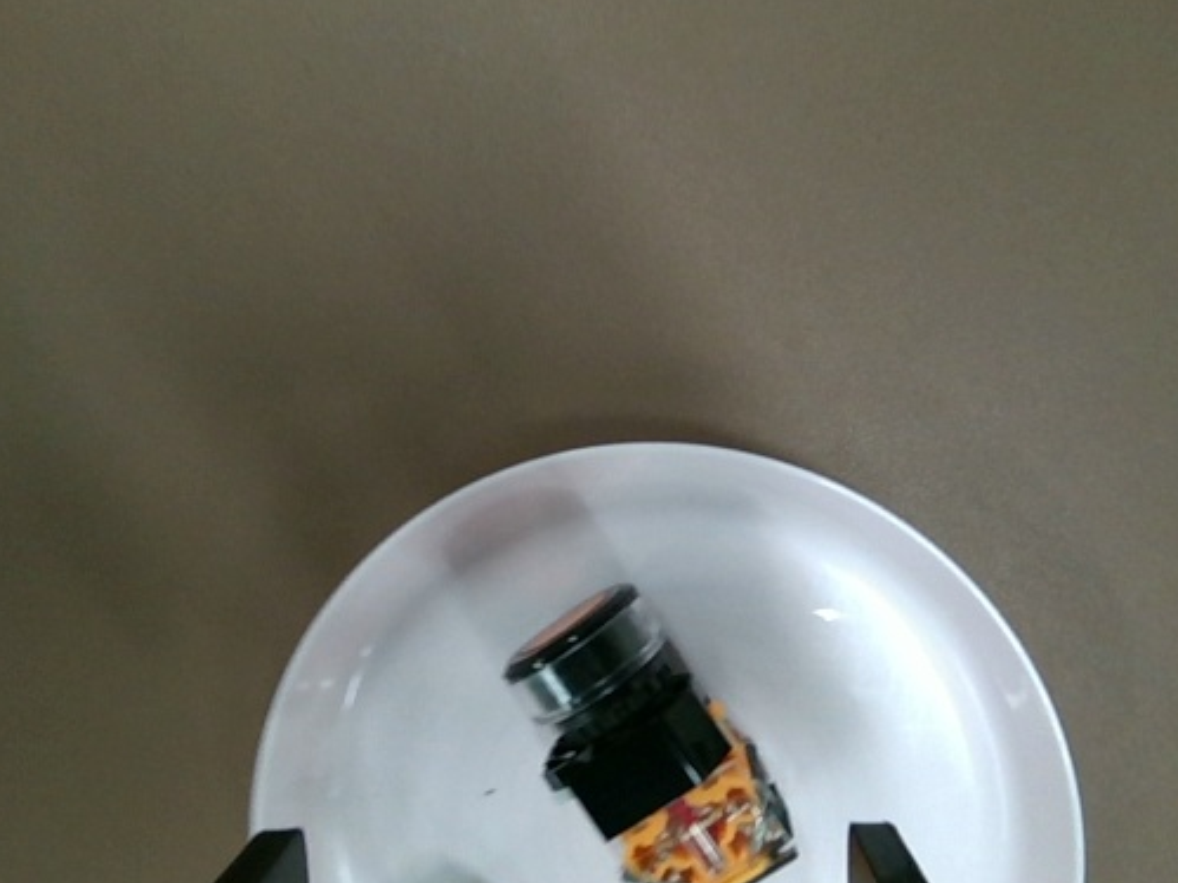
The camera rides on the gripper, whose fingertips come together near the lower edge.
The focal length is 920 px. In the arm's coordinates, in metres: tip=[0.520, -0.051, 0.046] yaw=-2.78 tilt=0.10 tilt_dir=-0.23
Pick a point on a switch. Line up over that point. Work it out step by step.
Switch: pixel (645, 766)
Going straight down, the gripper lands at: (595, 790)
Offset right in the picture ≈ 0.010 m
Offset up in the picture ≈ 0.005 m
Picture right, in the arm's axes = (cos(yaw), sin(yaw)) = (cos(-2.78), sin(-2.78)) = (-0.935, -0.354)
Picture up, in the arm's axes = (-sin(yaw), cos(yaw)) = (0.354, -0.935)
Move = offset right × picture right + offset up × picture up = 0.010 × (-0.935, -0.354) + 0.005 × (0.354, -0.935) = (-0.008, -0.008) m
Goal = tip + move = (0.520, -0.051) + (-0.008, -0.008) = (0.512, -0.059) m
Length of the move = √((-0.008)² + (-0.008)²) = 0.011 m
Lined up to begin with (within 0.02 m)? 0.011 < 0.02, so yes
